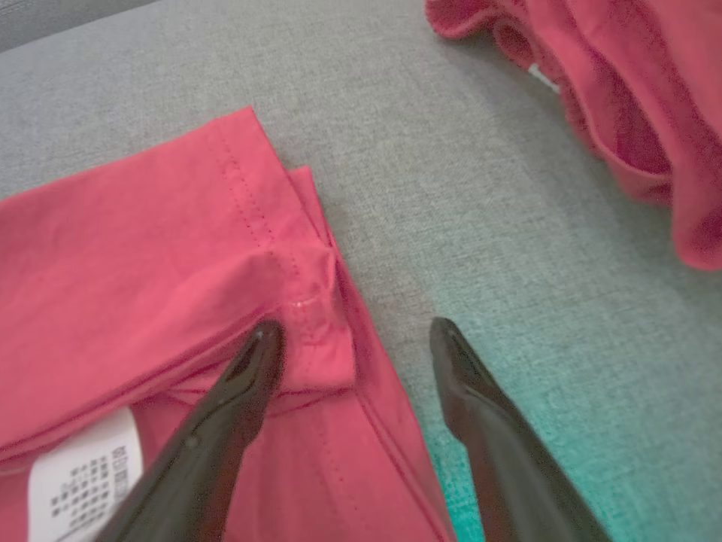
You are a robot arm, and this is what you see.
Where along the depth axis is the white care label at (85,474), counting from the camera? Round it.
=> 8 cm
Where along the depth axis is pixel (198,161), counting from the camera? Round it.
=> 12 cm
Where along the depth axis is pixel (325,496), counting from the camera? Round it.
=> 8 cm
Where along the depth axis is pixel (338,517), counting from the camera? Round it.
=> 8 cm
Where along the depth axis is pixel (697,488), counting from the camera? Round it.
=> 9 cm
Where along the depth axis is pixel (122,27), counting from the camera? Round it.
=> 21 cm
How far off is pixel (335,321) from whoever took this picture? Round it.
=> 10 cm
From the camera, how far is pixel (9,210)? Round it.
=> 11 cm
